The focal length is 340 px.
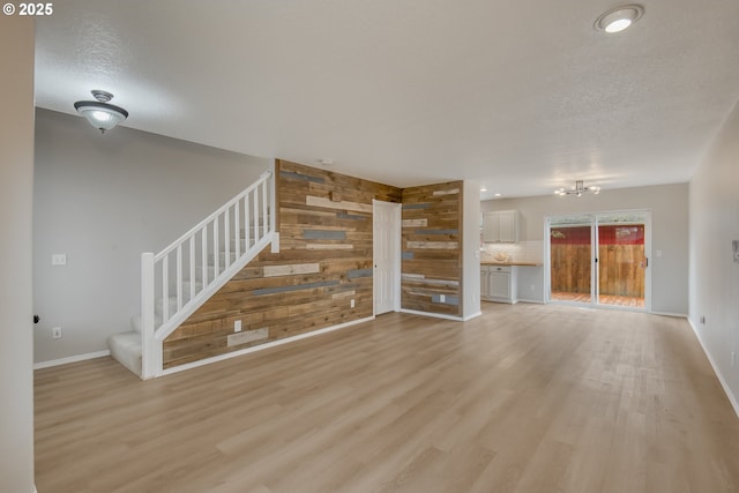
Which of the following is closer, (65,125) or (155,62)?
(155,62)

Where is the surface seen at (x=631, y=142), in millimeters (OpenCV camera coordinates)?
(2881, -1145, 3729)

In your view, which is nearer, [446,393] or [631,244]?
[446,393]

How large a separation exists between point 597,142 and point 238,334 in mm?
4663

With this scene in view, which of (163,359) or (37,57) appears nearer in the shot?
(37,57)

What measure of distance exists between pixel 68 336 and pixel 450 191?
18.6ft

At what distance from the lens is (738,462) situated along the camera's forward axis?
207cm

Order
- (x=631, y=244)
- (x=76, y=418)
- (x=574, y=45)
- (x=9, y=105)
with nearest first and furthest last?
(x=9, y=105)
(x=574, y=45)
(x=76, y=418)
(x=631, y=244)

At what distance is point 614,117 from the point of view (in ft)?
9.80

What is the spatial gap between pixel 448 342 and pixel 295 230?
8.61ft

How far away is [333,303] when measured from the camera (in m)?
5.30

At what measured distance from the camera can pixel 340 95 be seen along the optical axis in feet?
8.55

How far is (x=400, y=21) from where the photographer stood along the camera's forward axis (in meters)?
1.73

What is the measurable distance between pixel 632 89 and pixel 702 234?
3.11m

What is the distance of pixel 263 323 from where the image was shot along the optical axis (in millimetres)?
4355

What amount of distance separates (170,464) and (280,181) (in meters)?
3.34

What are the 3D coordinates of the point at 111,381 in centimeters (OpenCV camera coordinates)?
(-249, 130, 326)

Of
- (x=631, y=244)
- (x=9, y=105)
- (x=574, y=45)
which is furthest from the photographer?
(x=631, y=244)

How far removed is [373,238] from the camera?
618 cm

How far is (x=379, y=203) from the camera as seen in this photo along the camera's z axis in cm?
637

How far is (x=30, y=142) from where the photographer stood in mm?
1537

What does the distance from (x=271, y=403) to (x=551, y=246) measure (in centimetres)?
716

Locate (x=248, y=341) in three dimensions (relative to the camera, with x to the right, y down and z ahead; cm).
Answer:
(-150, 117, 420)
